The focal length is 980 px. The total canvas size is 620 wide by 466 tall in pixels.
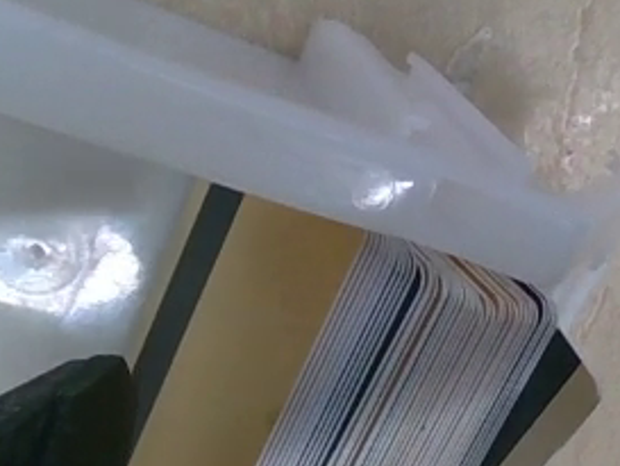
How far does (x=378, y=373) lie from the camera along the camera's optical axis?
14.2 centimetres

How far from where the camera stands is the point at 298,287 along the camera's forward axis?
0.147 metres

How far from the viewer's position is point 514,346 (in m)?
0.140

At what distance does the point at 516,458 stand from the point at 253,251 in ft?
0.175

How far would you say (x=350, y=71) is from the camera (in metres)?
0.173

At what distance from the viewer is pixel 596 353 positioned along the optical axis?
22.0 cm

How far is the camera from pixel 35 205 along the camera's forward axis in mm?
187

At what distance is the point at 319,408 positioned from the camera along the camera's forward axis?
14.5 centimetres

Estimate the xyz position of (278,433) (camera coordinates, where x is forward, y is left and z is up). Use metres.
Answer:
(0.147, 0.004, -0.030)

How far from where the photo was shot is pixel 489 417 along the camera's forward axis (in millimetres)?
146

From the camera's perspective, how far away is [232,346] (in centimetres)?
16.0

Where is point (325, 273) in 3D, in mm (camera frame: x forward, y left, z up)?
(141, -3, -6)

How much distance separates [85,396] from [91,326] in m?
0.064

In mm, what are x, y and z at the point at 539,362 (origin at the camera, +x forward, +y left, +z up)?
(140, -34, -19)
